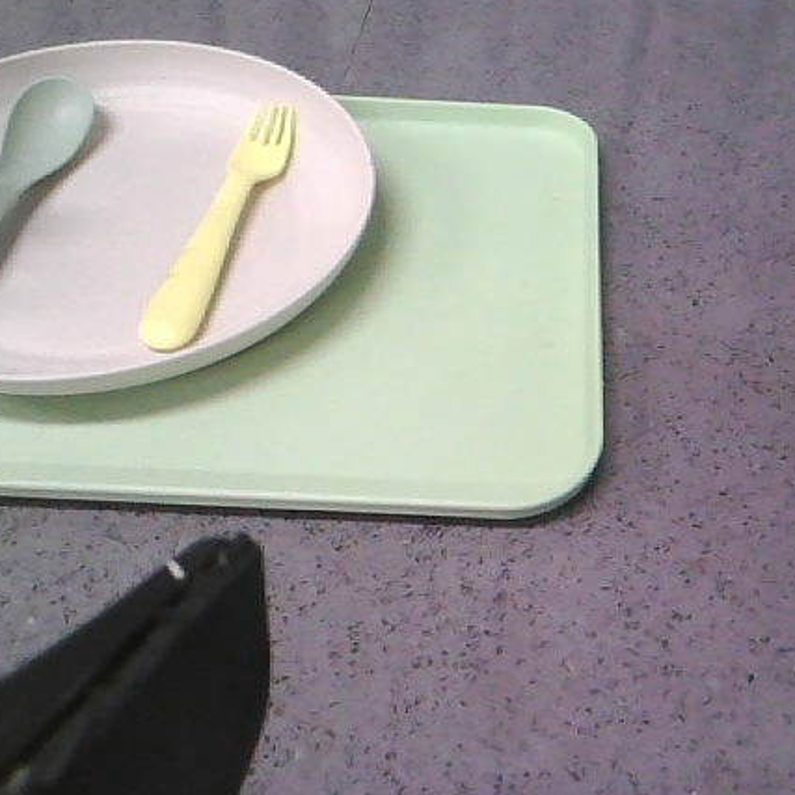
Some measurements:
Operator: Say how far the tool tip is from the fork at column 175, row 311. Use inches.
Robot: 12
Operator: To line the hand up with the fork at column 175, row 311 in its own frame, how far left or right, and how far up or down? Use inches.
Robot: 6 left / 2 down
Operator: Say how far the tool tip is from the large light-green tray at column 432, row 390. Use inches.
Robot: 10
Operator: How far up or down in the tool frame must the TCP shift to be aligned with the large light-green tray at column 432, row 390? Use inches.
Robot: 3 down
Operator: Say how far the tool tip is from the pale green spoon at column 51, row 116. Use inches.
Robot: 17
